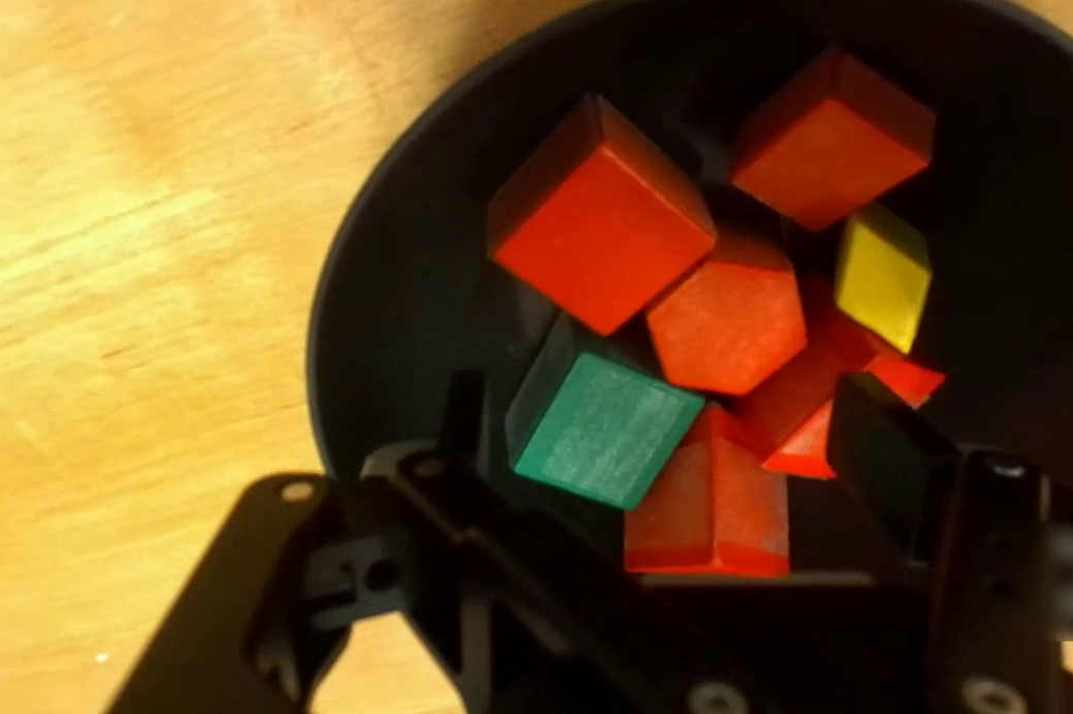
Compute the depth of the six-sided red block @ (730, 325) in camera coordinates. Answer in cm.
About 18.0 centimetres from the camera.
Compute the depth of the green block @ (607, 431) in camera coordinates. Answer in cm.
About 19.4 centimetres from the camera.
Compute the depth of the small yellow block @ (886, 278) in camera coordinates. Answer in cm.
About 17.8 centimetres from the camera.
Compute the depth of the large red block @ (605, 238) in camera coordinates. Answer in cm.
About 16.6 centimetres from the camera.
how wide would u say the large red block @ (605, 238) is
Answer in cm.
My estimate is 4.3 centimetres.
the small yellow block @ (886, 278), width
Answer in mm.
Roughly 23 millimetres.
